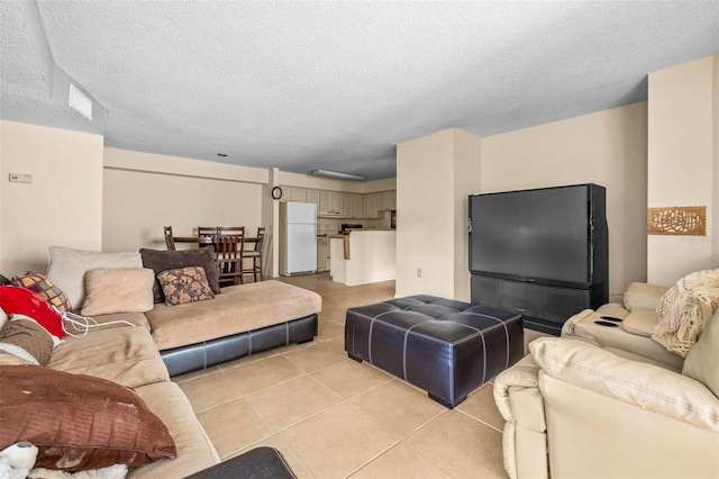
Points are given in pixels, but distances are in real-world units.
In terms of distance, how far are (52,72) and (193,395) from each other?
2502mm

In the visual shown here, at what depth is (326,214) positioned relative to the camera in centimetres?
747

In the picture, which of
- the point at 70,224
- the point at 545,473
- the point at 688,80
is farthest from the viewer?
the point at 70,224

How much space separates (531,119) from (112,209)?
6453 millimetres

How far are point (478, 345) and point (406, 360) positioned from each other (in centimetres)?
45

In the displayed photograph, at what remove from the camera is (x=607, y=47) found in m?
2.12

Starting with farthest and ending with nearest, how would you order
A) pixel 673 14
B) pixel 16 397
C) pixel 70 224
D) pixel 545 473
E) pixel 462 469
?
pixel 70 224, pixel 673 14, pixel 462 469, pixel 545 473, pixel 16 397

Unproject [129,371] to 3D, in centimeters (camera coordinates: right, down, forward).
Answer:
(-100, 57, 132)

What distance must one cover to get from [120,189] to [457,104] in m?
5.53

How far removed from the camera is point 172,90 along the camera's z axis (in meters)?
2.74

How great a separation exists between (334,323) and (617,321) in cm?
241

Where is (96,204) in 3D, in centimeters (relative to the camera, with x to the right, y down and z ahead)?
(-271, -36, 312)

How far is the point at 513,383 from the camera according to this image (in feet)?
3.76

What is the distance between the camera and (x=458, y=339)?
5.82 ft

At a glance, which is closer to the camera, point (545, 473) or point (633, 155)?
point (545, 473)

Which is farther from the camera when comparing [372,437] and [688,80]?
[688,80]

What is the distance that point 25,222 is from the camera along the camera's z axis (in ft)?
9.27

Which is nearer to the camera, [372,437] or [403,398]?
[372,437]

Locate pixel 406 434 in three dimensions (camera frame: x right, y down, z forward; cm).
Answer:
(24, 99, 154)

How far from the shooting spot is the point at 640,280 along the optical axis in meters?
3.16

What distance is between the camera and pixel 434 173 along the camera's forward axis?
3984 mm

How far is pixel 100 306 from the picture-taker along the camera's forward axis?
211 centimetres

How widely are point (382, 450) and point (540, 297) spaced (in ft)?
7.99
